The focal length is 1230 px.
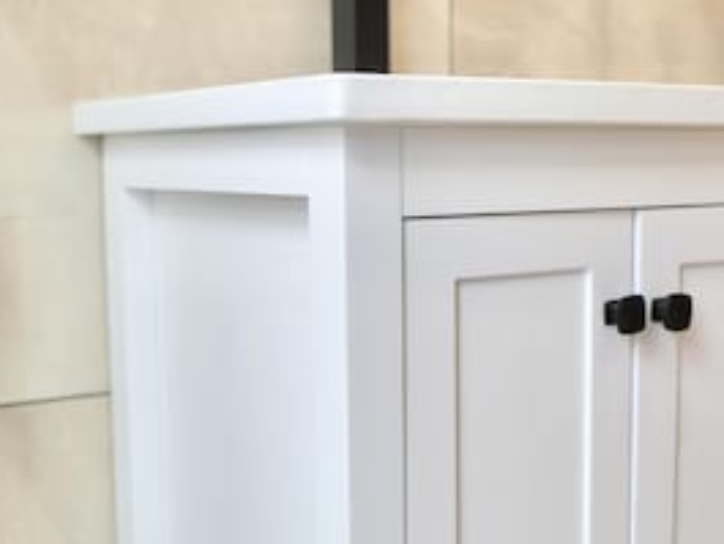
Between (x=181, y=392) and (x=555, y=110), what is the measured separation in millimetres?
438

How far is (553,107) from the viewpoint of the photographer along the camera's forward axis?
2.89 feet

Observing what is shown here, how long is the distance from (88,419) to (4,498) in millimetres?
106

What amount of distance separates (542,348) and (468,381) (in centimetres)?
7

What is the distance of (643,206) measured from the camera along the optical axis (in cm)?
97

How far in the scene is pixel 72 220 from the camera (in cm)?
117

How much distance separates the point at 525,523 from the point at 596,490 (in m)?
0.07

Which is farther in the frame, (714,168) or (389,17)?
(389,17)

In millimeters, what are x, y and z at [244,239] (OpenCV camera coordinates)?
(-93, -26, 979)

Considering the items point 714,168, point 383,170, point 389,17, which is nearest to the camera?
point 383,170

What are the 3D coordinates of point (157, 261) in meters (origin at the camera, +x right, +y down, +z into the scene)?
(-0.19, -0.01, 1.13)

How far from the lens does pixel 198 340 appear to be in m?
1.07

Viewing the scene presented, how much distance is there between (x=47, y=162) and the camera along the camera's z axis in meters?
1.15

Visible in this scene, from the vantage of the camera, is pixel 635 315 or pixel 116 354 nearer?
pixel 635 315

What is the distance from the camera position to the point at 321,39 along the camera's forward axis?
130 centimetres

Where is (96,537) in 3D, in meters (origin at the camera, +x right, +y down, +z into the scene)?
(-0.26, 0.26, 1.19)

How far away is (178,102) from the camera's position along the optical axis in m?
0.96

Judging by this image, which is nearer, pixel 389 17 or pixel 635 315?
pixel 635 315

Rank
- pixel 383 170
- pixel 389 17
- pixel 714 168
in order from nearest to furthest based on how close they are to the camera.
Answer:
pixel 383 170
pixel 714 168
pixel 389 17

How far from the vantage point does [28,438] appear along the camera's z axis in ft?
3.78

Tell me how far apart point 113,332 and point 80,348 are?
0.12ft

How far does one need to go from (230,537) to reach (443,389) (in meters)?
0.27

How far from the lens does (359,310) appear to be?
2.72ft
